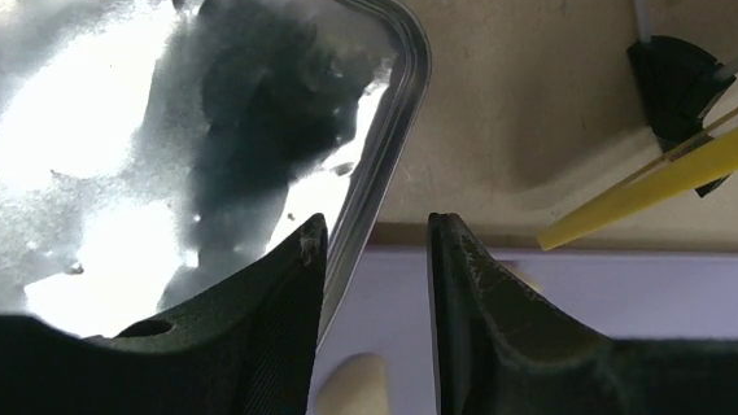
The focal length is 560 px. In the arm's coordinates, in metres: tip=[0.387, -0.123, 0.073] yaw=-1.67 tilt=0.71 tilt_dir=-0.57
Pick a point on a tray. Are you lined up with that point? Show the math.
Tray: at (144, 81)
Spot straight below the gripper: (339, 173)
Gap right in the picture ~ -0.060 m
Gap up in the picture ~ 0.035 m
Picture right, in the arm's axes = (cos(yaw), sin(yaw)) = (cos(-1.67), sin(-1.67)) = (-0.099, -0.995)
Picture up, in the arm's axes = (-sin(yaw), cos(yaw)) = (0.995, -0.099)
Move = gap right * picture right + gap up * picture up = -0.060 * (-0.099, -0.995) + 0.035 * (0.995, -0.099) = (0.041, 0.056) m
Target = tip + move = (0.387, -0.123) + (0.041, 0.056) = (0.428, -0.067) m
Length of the move = sqrt(0.041**2 + 0.056**2) = 0.069 m
Lined up (within 0.02 m)? 0.069 >= 0.02, so no
